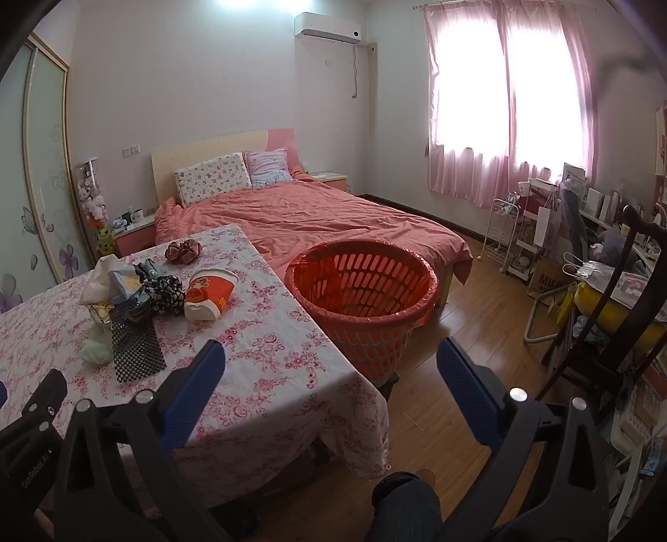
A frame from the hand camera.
Depth reading at the basket at pixel (363, 288), in meters? Leave out the unit.
Answer: 0.64
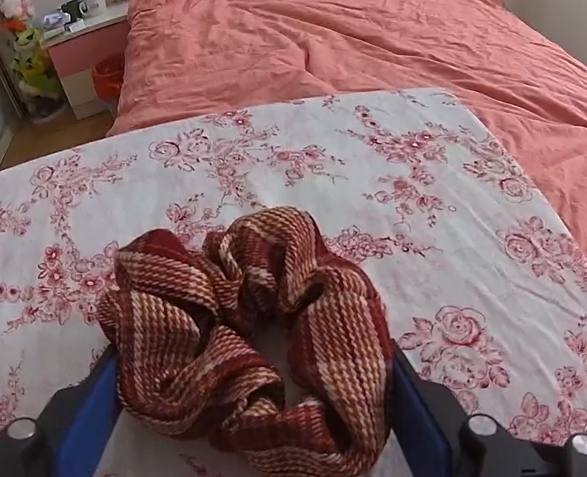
Depth reading at the bed at pixel (383, 49), in meters? Leave out the unit.
Answer: 0.91
